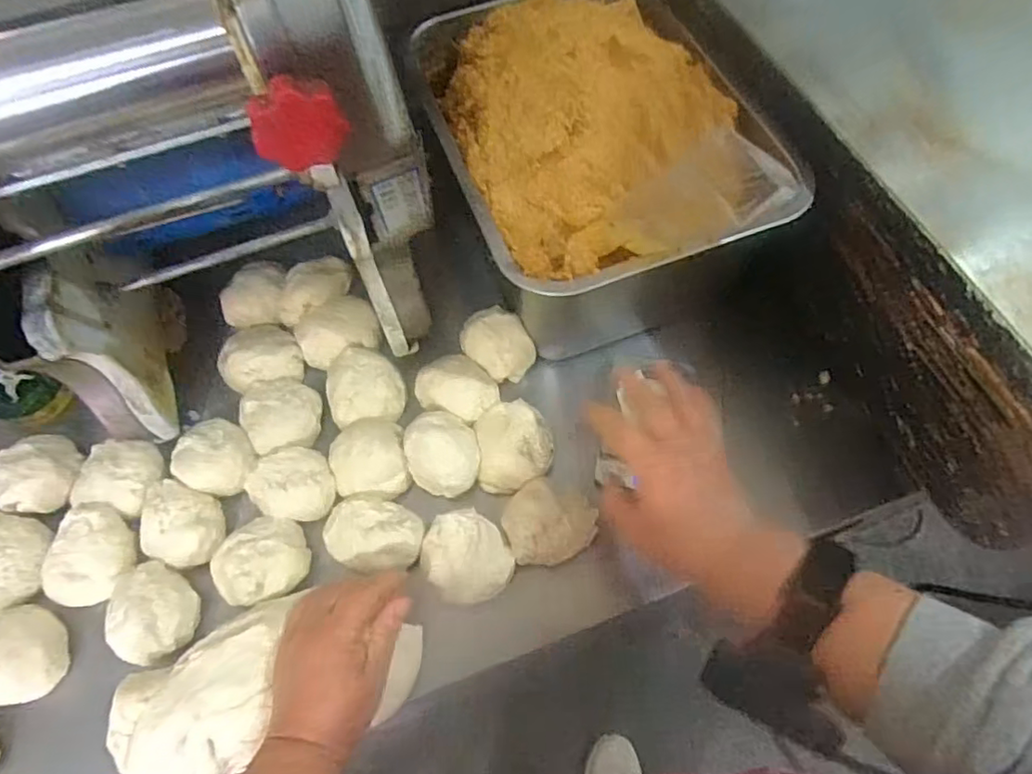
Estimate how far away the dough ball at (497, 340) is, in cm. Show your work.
Endpoints: (470, 316), (529, 369)
Actual size ≈ 7.4 cm
Apparent size = √((529 − 470)² + (369 − 316)²) = 79 px
Focal length ≈ 600 px
Distance from the camera = focal length × actual size / apparent size = 600 × 7.4 / 79 = 56.2 cm
